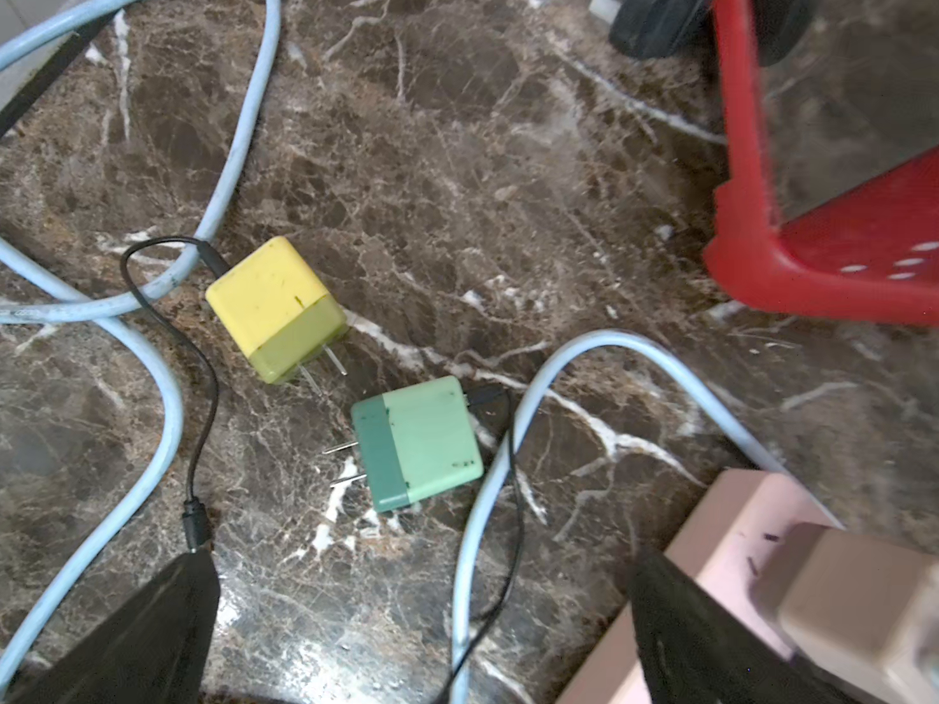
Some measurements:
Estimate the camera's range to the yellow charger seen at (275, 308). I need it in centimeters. Roughly 17.5 cm from the viewpoint.
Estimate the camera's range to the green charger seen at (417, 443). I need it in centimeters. Roughly 17.0 cm from the viewpoint.
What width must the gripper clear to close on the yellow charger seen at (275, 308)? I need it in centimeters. Best guess: 4.1 cm.
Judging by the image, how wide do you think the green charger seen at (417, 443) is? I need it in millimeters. It measures about 46 mm.
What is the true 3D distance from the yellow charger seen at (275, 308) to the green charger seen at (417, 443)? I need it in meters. 0.077 m
